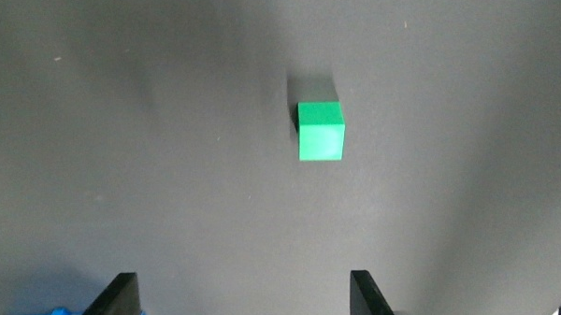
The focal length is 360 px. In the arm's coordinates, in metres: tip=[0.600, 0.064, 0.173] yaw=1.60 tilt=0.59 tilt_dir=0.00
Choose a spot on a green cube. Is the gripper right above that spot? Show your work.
Green cube: at (320, 117)
Where the gripper would land: (258, 98)
Gap right in the image ≈ 0.050 m
Gap up in the image ≈ -0.006 m
Image right, in the arm's axes = (cos(yaw), sin(yaw)) = (cos(1.60), sin(1.60)) = (-0.029, 1.000)
Image up, in the arm's axes = (-sin(yaw), cos(yaw)) = (-1.000, -0.029)
Move = gap right · image right + gap up · image up = 0.050 · (-0.029, 1.000) + (-0.006) · (-1.000, -0.029) = (0.005, 0.050) m
New position = tip + move = (0.600, 0.064) + (0.005, 0.050) = (0.605, 0.114) m
Length of the move = √(0.005² + 0.050²) = 0.050 m
Lined up (within 0.02 m)? 0.050 ≥ 0.02, so no
